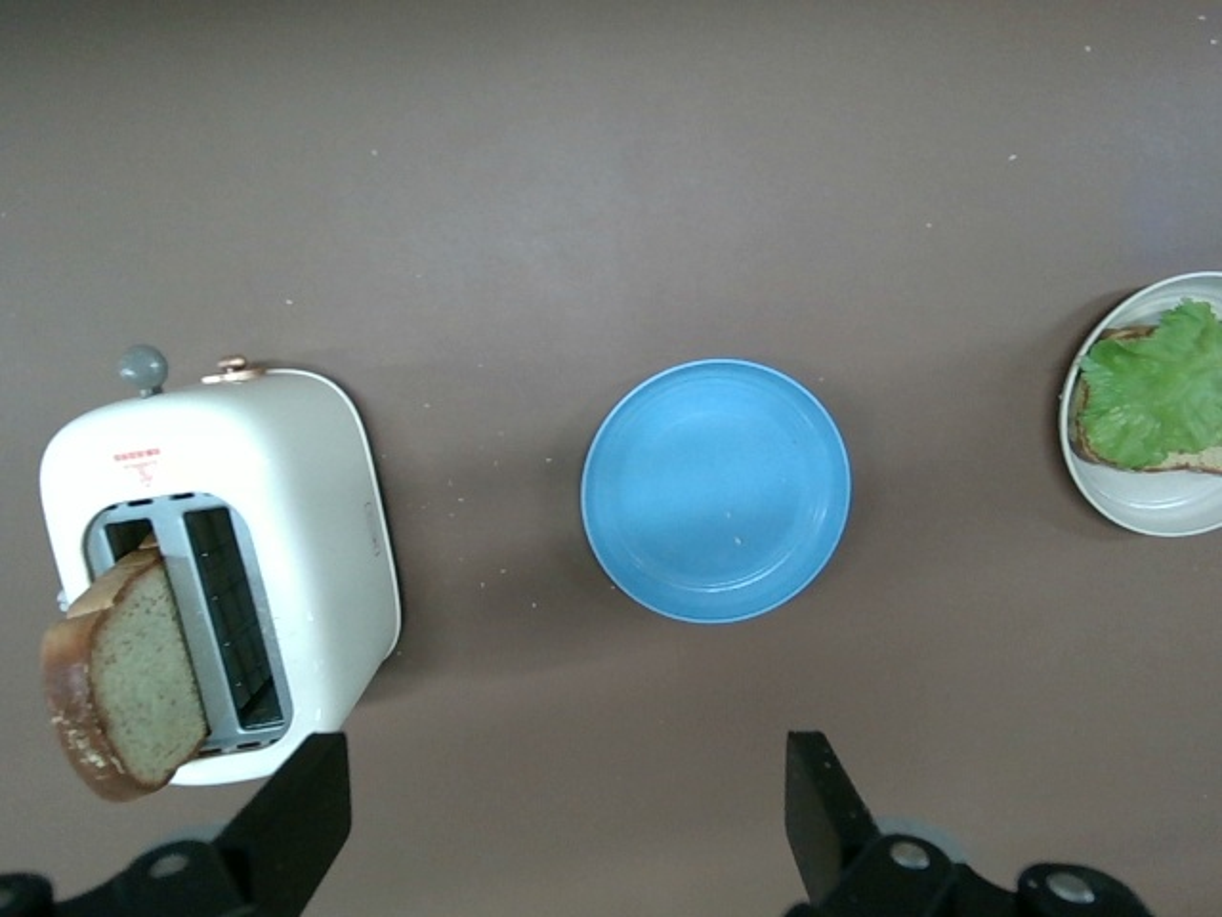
Suppose the camera sits at the origin with axes x right, y down, z forward. Where, in cm, is the green lettuce leaf?
Answer: (38.9, -6.0, 53.0)
Provide the 3D position vector of the white toaster in the camera's frame, axes x right, y down, z forward, in cm.
Answer: (-19.5, 0.1, 38.5)
